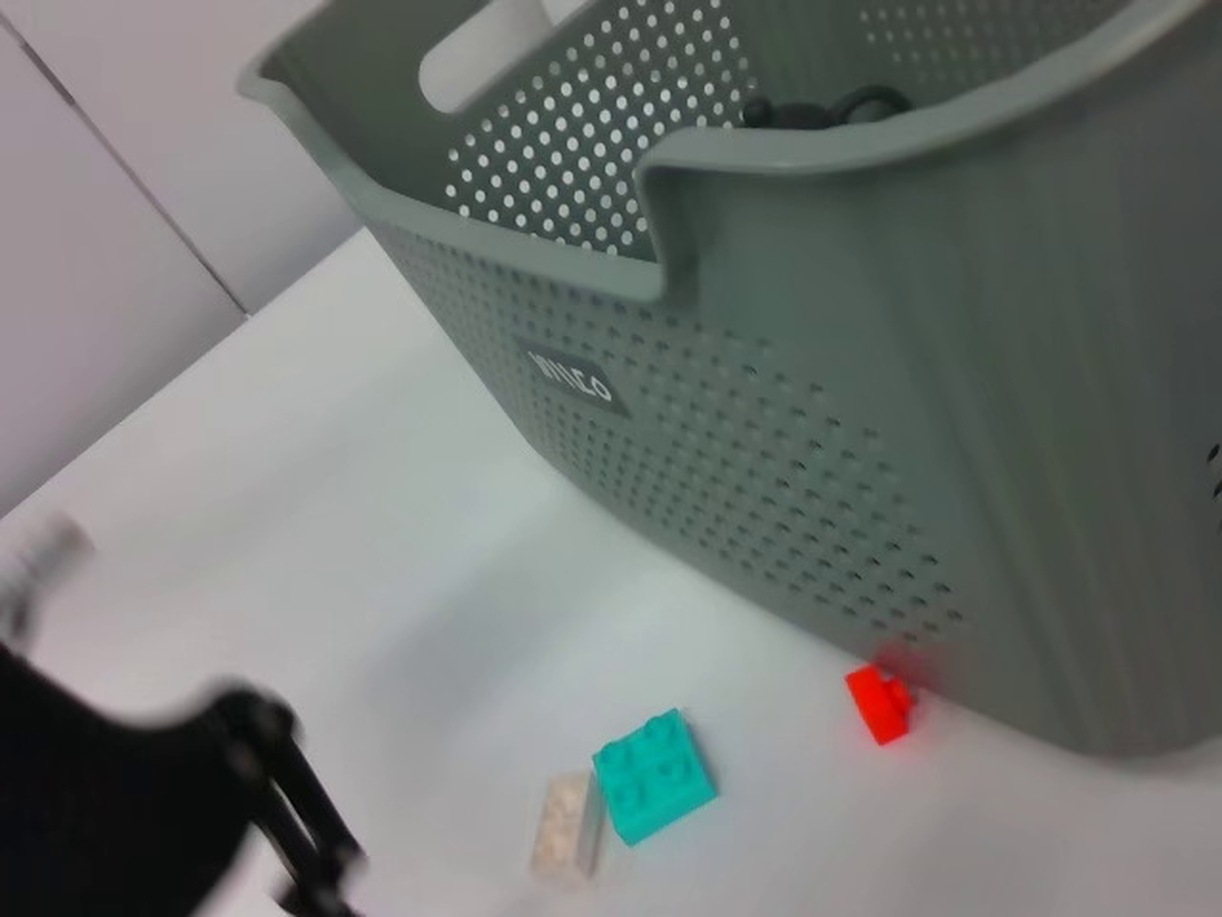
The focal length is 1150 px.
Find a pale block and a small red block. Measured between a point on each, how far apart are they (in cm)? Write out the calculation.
Pale block: pixel (568, 828), depth ≈ 35.6 cm
Small red block: pixel (883, 702), depth ≈ 32.7 cm
Gap across the image ≈ 10.0 cm
Depth gap = 35.6 - 32.7 = 2.9 cm
Total distance = √(gap across the image² + depth gap²) = √(10.0² + 2.9²) = 10.4 cm
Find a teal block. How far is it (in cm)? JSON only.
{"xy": [653, 774], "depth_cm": 35.1}
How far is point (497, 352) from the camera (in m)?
0.40
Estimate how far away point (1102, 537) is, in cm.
22.7
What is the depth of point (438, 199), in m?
0.48
